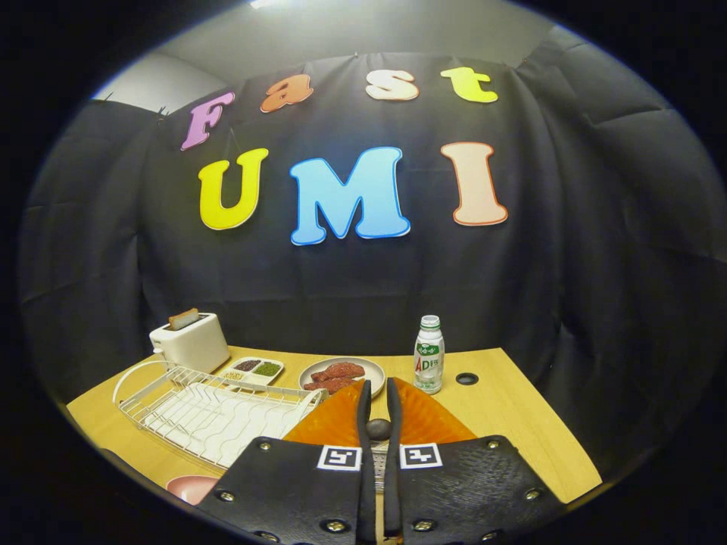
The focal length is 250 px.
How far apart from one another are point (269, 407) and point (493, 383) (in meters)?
0.492

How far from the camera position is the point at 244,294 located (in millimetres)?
731

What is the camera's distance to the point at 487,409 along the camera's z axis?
36.9 cm

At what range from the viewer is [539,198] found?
0.584m

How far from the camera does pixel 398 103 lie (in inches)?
24.00

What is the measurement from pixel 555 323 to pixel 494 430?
1.772 ft

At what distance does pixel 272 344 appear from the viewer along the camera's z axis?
73.7cm

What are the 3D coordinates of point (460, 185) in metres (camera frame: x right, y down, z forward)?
(0.262, -0.281, 0.611)

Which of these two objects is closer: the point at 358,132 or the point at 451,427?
the point at 451,427

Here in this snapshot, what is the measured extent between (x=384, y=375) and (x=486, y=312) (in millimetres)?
357

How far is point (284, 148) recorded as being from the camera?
67.1cm

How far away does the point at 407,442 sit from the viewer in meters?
0.069

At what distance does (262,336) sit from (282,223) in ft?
1.355

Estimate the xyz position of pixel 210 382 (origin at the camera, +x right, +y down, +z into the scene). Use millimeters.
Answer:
(-392, 308, 475)

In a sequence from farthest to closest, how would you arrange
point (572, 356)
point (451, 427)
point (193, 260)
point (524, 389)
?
point (193, 260) → point (572, 356) → point (524, 389) → point (451, 427)

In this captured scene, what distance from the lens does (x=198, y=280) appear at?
2.451ft

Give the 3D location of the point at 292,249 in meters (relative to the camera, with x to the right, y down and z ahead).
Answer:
(-0.205, -0.077, 0.697)

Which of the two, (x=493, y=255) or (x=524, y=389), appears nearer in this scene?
(x=524, y=389)

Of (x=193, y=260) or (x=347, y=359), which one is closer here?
(x=347, y=359)

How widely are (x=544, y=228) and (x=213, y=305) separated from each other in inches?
44.19

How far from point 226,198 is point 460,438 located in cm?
88.6

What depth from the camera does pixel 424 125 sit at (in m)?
0.607

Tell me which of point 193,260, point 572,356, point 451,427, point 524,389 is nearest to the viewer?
point 451,427
